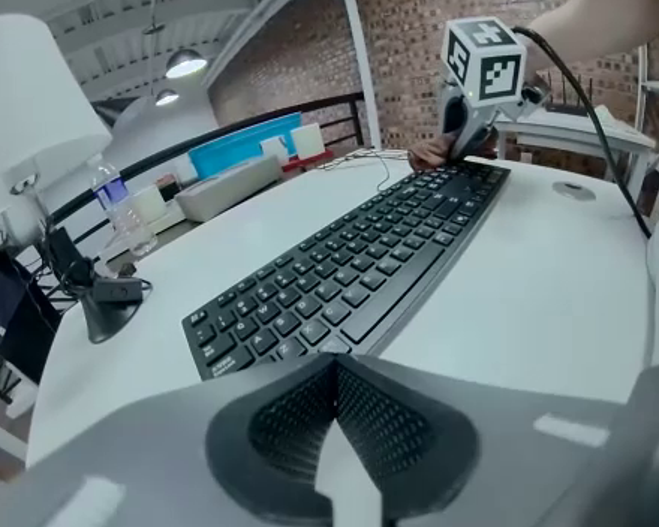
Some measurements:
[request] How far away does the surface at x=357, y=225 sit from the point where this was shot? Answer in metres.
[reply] About 0.23 m
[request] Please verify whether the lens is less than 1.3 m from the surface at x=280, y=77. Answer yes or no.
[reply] No
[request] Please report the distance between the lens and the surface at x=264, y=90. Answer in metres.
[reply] About 3.01 m
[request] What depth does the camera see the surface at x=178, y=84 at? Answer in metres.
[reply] About 3.72 m
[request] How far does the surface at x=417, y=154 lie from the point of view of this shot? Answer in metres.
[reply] About 0.31 m
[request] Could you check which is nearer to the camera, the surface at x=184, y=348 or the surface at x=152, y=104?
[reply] The surface at x=184, y=348
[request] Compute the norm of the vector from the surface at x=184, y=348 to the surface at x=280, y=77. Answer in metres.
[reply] About 3.69 m
